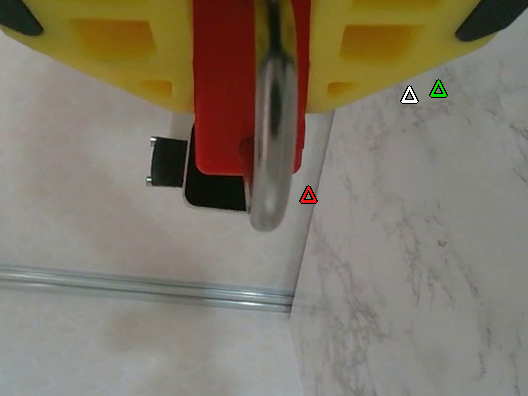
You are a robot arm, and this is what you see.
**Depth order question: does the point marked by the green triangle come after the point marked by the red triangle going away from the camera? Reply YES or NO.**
NO.

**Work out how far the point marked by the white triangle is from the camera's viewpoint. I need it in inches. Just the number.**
18.2

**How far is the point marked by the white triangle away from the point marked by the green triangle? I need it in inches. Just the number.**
2.4

